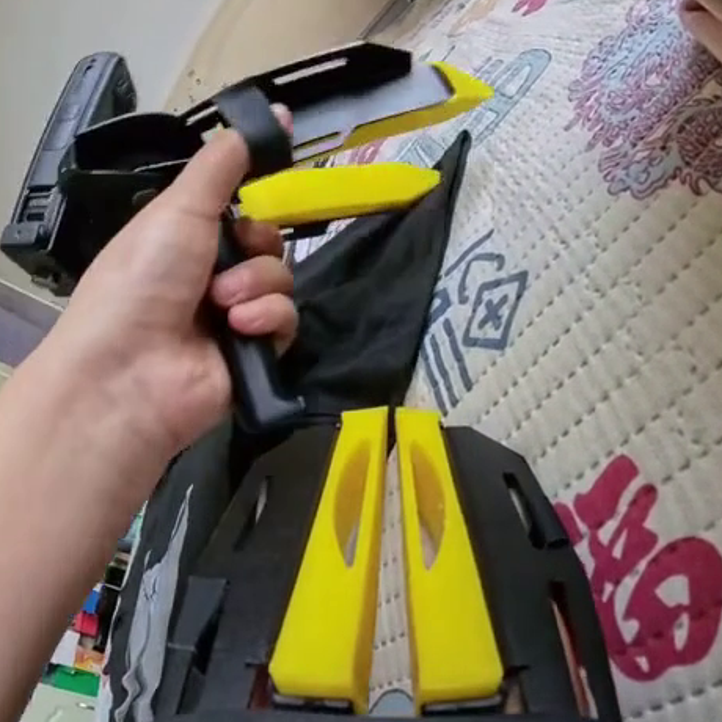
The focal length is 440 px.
Looking through the camera, the point at (605, 242) is about 0.148 meters away.
The scene depth at the point at (427, 386) is 0.204 meters.
The point at (584, 397) is at a depth of 0.127 meters.
The z-distance from the camera to the point at (559, 214) is 0.177 meters.
Of the point at (683, 639) and the point at (581, 325), the more remote from the camera is the point at (581, 325).
The 3D distance between the point at (559, 214) and the point at (581, 325) comes to 0.064 meters.
Taking depth into account, the point at (605, 242) and the point at (623, 76) are 0.116 meters apart.
From the lens, the point at (623, 76) is about 0.179 meters away.
